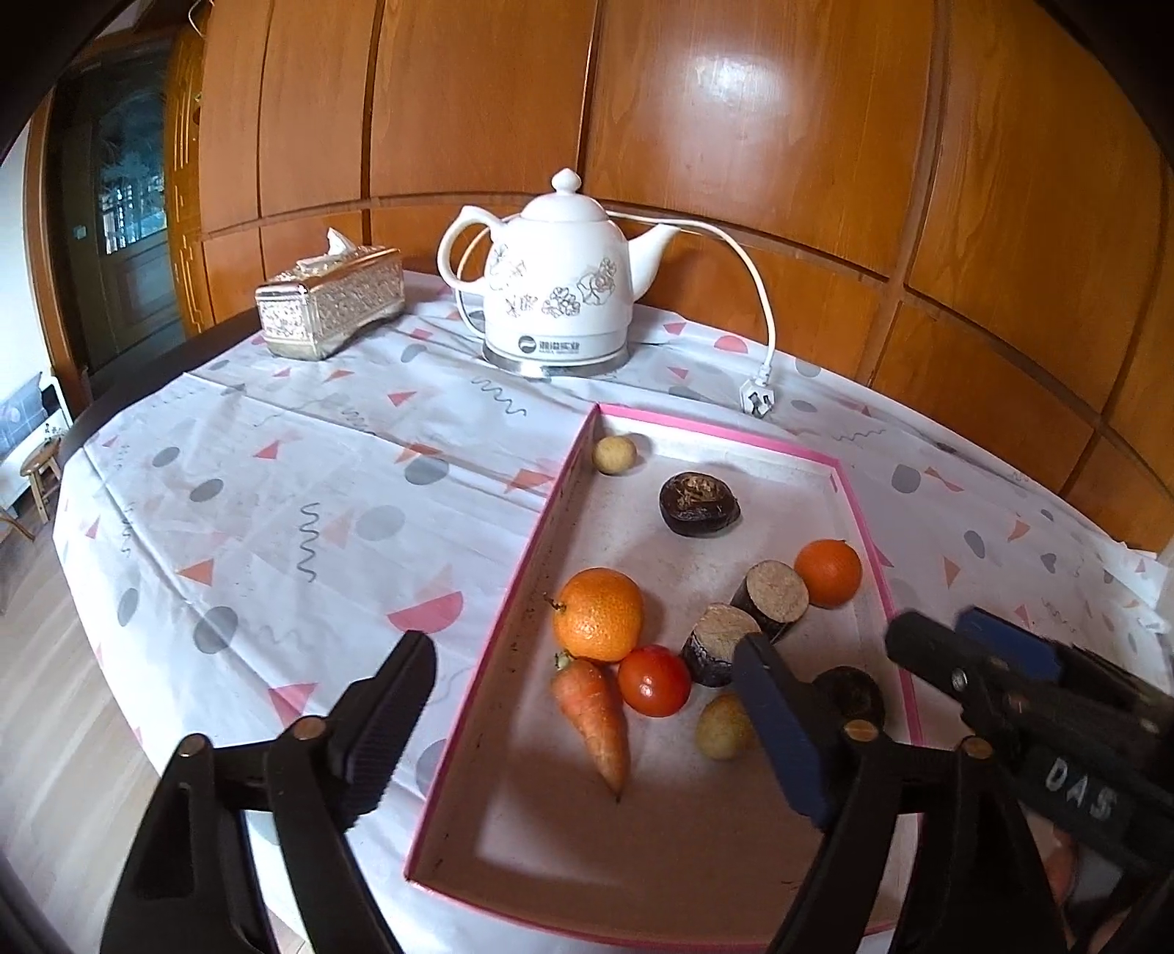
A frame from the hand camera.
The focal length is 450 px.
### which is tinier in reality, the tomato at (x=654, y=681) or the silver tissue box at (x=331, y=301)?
the tomato

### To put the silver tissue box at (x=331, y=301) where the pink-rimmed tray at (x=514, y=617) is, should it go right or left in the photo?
right

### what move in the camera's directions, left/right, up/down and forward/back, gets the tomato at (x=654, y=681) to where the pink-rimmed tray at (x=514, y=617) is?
5.7 centimeters left, 1.9 centimeters up and 2.8 centimeters forward

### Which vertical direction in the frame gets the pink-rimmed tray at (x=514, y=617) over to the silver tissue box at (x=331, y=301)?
up

